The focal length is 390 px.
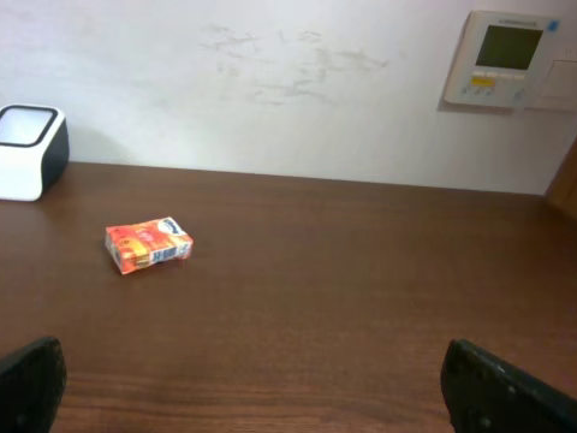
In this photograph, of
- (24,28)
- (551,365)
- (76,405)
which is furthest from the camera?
(24,28)

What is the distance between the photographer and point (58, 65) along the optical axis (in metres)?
0.521

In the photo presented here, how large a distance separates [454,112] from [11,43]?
66.9 cm

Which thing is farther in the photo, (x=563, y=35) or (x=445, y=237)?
(x=563, y=35)

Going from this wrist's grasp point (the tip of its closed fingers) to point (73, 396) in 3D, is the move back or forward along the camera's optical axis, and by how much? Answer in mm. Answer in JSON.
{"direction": "forward", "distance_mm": 158}

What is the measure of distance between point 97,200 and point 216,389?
1.066ft

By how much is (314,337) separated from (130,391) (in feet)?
0.506

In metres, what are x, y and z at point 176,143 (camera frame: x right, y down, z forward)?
(-0.178, -0.115, 0.601)

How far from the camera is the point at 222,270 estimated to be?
0.402 m

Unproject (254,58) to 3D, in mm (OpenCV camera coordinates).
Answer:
(-50, -229, 560)

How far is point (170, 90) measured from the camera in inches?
22.12

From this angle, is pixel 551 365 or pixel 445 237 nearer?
pixel 551 365

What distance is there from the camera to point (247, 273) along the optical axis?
1.326 feet

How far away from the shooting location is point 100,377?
26.9cm

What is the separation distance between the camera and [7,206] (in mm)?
445

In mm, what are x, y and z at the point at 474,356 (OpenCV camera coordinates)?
(39, 30, 87)

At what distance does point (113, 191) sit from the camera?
51.6cm

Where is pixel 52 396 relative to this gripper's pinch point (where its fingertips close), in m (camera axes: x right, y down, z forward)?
(-0.045, 0.007, -0.009)

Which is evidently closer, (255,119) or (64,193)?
(64,193)

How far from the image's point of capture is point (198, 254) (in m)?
0.419

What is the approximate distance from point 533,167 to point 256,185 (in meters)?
0.497

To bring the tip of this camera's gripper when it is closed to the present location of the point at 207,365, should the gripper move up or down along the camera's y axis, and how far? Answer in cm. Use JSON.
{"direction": "down", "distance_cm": 8.0}

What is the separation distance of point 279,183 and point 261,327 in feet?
1.052

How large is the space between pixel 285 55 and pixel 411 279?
0.355m

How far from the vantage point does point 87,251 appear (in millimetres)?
392

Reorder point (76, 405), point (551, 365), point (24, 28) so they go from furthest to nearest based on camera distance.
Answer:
point (24, 28)
point (551, 365)
point (76, 405)

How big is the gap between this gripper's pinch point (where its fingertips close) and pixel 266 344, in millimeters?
240
